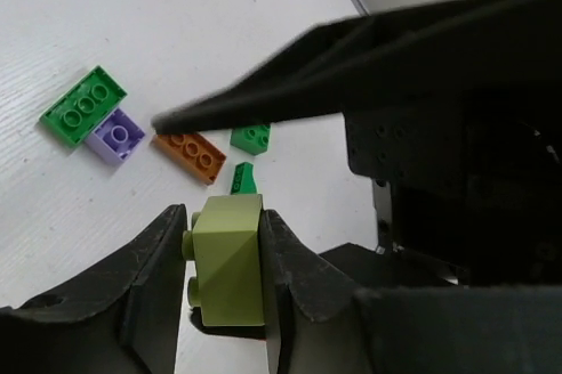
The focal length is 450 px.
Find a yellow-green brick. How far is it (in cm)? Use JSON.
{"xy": [221, 242], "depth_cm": 12.8}
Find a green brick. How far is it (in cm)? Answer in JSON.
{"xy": [81, 110], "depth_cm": 33.1}
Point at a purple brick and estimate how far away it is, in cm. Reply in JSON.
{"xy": [117, 136], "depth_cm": 34.4}
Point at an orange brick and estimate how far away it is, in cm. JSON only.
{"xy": [187, 149], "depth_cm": 38.1}
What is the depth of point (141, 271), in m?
0.090
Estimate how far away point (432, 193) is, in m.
0.150
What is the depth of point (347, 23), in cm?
15.5
